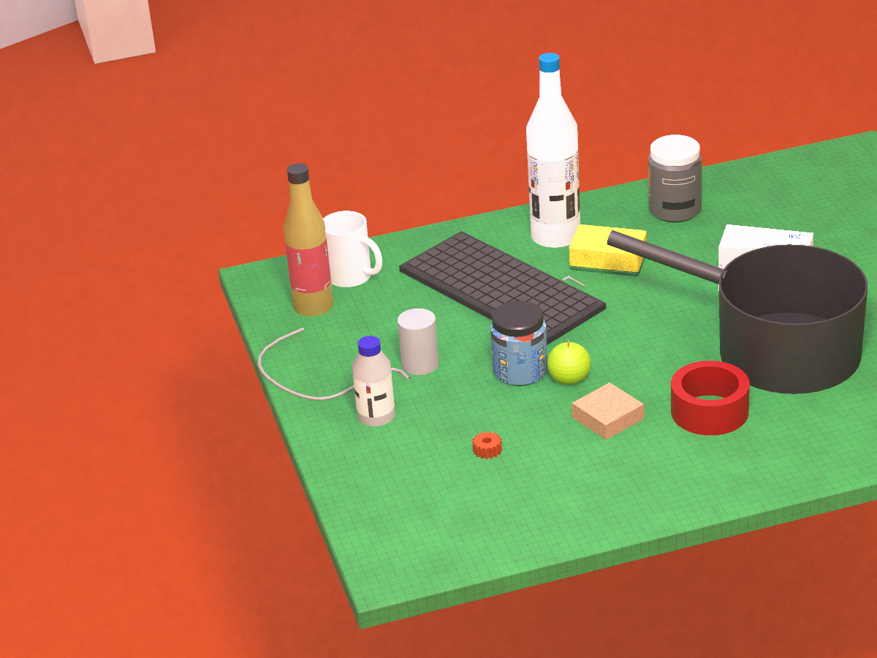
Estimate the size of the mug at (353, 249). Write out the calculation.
Real size ≈ 11.1 cm
Edge pixels: (349, 211), (358, 285)
Size in the image = sqrt((358 - 349)^2 + (285 - 211)^2) = 75 px
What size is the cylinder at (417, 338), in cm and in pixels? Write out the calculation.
Real size ≈ 9.3 cm
Edge pixels: (415, 308), (421, 374)
Size in the image = sqrt((421 - 415)^2 + (374 - 308)^2) = 66 px
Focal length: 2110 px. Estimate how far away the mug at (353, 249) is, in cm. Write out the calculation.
Distance from the camera = focal length * real size / size in the image = 2110 * 11.1 / 75 = 312.3 cm
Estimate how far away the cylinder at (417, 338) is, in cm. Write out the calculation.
Distance from the camera = focal length * real size / size in the image = 2110 * 9.3 / 66 = 297.3 cm
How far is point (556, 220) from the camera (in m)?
3.173
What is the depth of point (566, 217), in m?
3.174
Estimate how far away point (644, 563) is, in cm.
353.0
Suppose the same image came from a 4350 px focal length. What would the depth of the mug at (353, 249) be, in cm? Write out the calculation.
Distance from the camera = focal length * real size / size in the image = 4350 * 11.1 / 75 = 643.8 cm
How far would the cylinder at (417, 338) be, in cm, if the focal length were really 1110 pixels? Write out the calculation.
Distance from the camera = focal length * real size / size in the image = 1110 * 9.3 / 66 = 156.4 cm
